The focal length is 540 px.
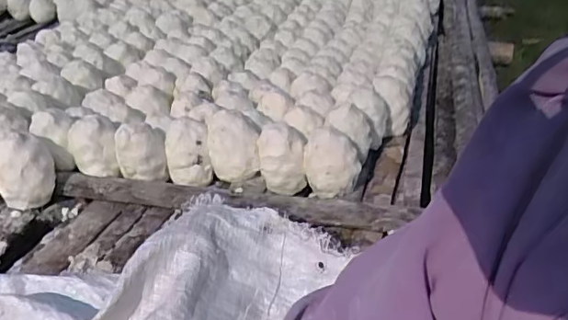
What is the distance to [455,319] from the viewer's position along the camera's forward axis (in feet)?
0.795

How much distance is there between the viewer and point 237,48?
1.172m

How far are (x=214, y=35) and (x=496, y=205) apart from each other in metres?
1.059

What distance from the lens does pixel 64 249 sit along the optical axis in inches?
29.39

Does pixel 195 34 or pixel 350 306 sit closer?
pixel 350 306

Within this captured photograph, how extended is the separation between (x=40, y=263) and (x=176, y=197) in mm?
201

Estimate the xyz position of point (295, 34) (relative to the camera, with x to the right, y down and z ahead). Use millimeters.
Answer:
(27, -299, 1283)

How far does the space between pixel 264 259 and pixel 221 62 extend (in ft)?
1.758

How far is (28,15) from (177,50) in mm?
640

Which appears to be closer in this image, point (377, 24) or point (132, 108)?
point (132, 108)

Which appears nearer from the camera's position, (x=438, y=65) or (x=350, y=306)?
(x=350, y=306)

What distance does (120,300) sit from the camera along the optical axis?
0.568m

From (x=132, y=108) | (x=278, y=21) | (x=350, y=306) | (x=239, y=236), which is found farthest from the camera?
(x=278, y=21)

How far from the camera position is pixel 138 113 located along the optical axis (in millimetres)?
952

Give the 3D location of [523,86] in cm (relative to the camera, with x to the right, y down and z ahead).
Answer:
(9.8, -3.0, 22.1)

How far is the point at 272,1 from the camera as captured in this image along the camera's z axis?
145.4 centimetres

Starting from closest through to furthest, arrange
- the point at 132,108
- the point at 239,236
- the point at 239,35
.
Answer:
the point at 239,236 < the point at 132,108 < the point at 239,35

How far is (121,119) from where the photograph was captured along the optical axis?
0.893m

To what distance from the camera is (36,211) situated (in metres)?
0.806

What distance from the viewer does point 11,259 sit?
2.464 ft

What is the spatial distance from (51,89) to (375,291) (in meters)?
0.804

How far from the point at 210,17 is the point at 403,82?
0.564m

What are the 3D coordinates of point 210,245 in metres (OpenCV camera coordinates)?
(-0.085, 0.099, 0.621)
